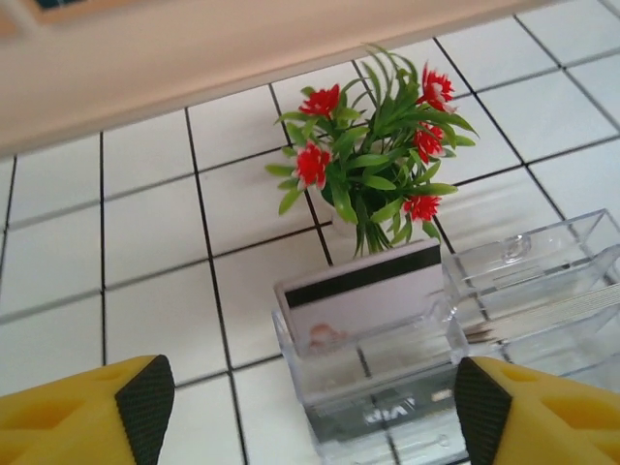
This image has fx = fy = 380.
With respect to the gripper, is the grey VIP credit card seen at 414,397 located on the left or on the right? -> right
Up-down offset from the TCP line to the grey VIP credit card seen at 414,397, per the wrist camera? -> 4 inches down
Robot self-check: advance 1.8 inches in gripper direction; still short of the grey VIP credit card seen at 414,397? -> yes
